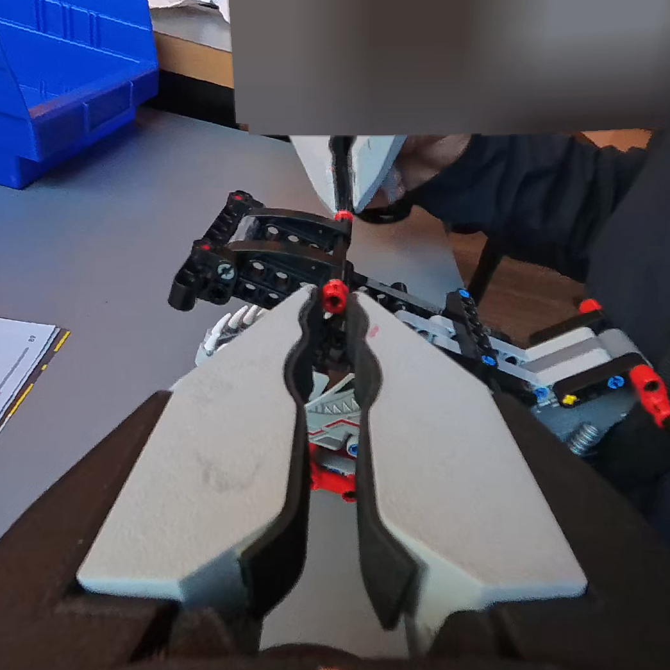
How much farther than point (x=252, y=316) is point (x=561, y=238) from the camera in mm? Return JSON. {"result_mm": 169}
how much further is point (x=204, y=215) than point (x=422, y=327) from the cam
Answer in mm. Return JSON. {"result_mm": 196}
how much further back is point (x=441, y=174) compared to point (x=605, y=281)
Answer in mm. Return JSON. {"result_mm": 88}
What is the distance between the camera and point (x=182, y=322) in mm? Return JSON. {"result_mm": 276}
what's the real distance point (x=441, y=174) to point (x=252, y=316)
Answer in mm. Return JSON. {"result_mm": 206}
